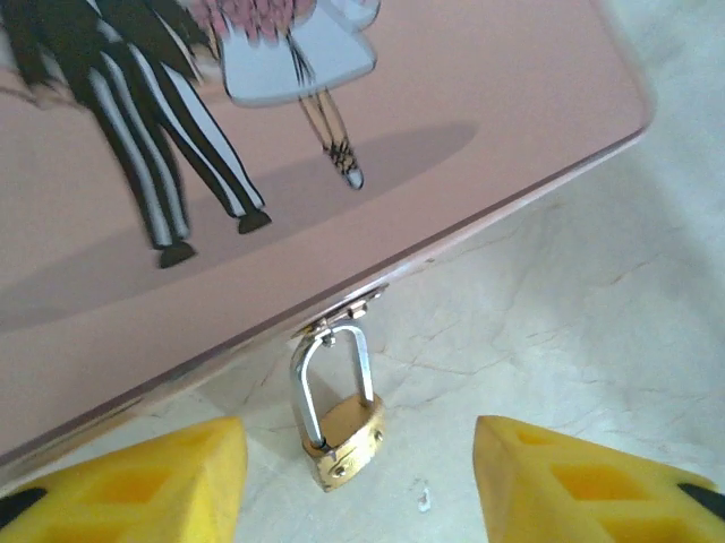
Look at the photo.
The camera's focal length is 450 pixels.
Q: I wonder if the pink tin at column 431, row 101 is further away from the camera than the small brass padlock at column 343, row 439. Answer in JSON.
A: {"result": false}
